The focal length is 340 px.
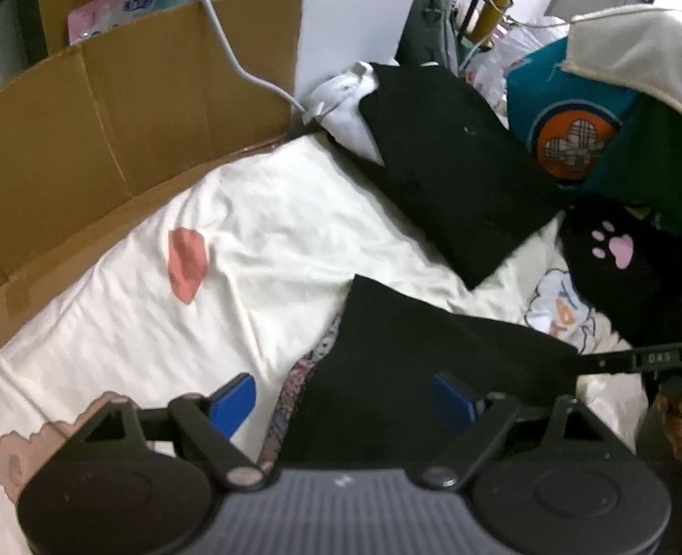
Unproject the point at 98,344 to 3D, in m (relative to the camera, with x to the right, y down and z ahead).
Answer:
(-0.221, 0.057, 0.241)

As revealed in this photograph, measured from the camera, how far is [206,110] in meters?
0.320

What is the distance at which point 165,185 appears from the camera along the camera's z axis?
0.357m

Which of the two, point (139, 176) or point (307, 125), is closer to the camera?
point (139, 176)

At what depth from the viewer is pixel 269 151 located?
38.3 cm

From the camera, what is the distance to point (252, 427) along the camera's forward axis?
23.6 centimetres

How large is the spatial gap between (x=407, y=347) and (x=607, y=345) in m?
0.307

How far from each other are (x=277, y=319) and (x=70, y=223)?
0.942ft

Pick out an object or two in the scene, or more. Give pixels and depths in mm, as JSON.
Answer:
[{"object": "black garment", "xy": [418, 378], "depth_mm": 244}]

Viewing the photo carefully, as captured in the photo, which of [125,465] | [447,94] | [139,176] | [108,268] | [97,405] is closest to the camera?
[125,465]

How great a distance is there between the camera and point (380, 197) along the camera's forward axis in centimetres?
37.6

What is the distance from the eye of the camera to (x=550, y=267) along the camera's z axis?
0.373 m

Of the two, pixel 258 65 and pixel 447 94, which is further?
pixel 447 94

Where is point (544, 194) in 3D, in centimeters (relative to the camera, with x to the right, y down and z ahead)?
(27.3, -11.6, 38.1)

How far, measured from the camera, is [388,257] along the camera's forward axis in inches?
13.28

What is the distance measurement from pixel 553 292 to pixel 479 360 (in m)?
0.177

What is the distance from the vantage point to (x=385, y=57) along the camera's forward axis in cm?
43.2

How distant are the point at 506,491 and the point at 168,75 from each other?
37.8 centimetres
